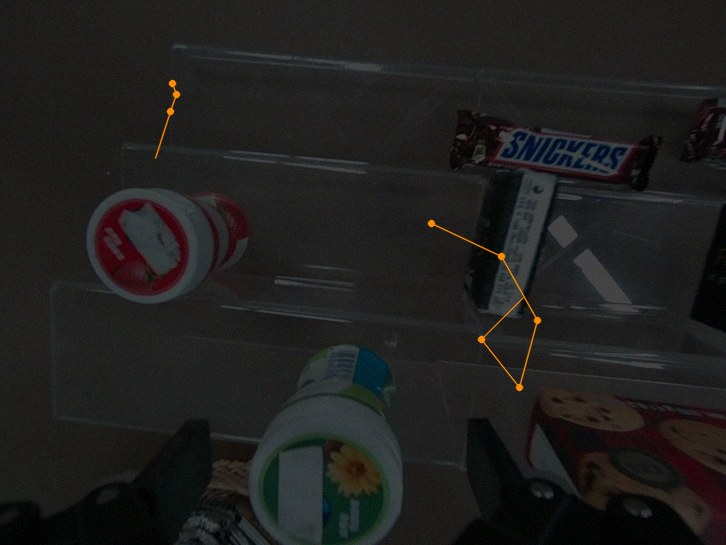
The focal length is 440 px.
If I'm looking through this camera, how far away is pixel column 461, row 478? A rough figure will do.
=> around 40 cm
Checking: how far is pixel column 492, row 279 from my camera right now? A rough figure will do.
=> around 23 cm
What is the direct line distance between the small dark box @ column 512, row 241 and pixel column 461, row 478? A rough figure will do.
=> around 27 cm
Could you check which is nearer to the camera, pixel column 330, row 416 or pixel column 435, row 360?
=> pixel column 330, row 416
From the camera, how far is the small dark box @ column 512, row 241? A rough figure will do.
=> around 22 cm
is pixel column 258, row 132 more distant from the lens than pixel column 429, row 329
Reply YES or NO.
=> YES
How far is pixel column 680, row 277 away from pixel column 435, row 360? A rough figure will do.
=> around 23 cm
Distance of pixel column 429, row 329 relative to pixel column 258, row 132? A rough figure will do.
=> around 23 cm
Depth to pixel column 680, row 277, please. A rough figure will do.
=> around 33 cm
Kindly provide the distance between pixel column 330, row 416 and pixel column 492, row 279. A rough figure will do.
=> around 12 cm
